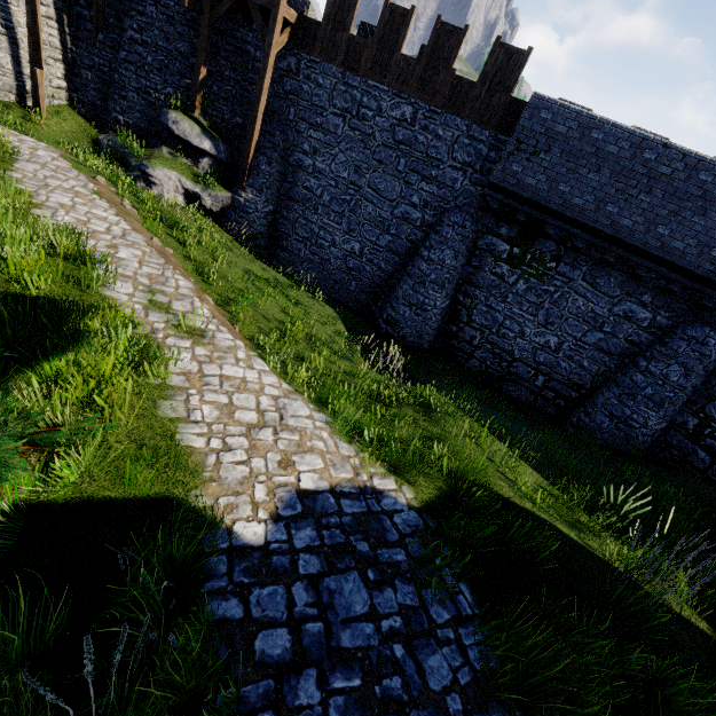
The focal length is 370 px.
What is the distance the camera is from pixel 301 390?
658 cm

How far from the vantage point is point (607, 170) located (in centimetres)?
1078

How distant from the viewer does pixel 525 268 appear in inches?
511

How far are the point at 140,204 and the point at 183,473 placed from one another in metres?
11.2

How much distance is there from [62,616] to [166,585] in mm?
702

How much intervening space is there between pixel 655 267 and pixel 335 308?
10.5 meters

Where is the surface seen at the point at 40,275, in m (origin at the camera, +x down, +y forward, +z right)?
(-1.24, 5.50, -4.79)

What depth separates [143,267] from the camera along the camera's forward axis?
7.39 m

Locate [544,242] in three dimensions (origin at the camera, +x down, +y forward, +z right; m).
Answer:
(-3.88, 12.33, 6.26)

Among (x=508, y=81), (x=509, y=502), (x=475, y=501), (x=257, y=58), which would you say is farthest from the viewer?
(x=257, y=58)

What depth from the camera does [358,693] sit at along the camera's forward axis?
3047 mm

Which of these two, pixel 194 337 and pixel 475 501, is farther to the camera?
pixel 194 337

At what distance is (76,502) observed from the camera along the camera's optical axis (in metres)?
3.41

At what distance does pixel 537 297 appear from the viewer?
43.1ft

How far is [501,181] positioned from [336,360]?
27.1 ft

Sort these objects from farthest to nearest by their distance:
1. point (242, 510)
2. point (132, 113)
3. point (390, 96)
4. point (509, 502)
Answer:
point (132, 113), point (390, 96), point (509, 502), point (242, 510)

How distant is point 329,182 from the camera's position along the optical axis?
14.8m

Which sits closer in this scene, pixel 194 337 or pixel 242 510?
pixel 242 510

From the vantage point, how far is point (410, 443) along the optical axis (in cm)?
611

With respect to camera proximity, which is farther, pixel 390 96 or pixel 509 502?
pixel 390 96

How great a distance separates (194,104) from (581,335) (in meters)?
17.3

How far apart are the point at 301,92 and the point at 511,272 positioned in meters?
10.5

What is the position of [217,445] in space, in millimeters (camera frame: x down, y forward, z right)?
(1081, 4543, -1753)
